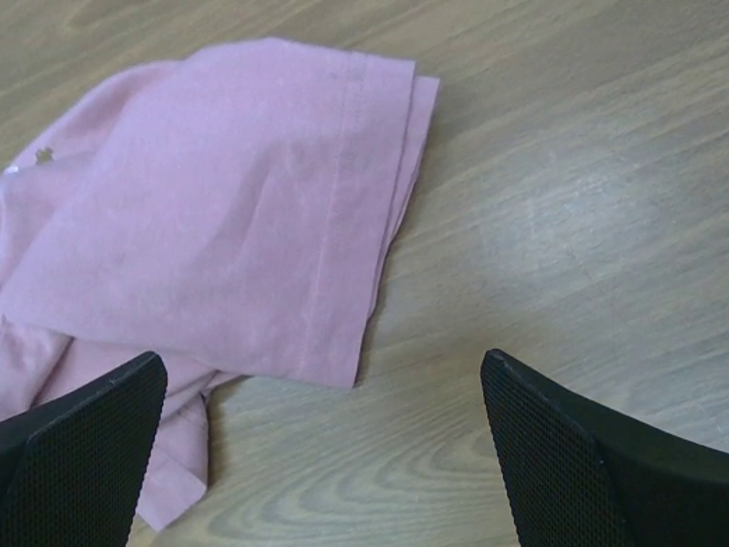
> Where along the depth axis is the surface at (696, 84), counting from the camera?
226 millimetres.
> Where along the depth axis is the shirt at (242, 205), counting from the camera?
228 millimetres.
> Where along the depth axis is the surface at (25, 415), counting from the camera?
99 millimetres.
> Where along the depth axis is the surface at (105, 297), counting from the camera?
226 millimetres.
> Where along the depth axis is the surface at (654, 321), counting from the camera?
224 millimetres.
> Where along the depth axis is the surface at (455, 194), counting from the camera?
245 millimetres.
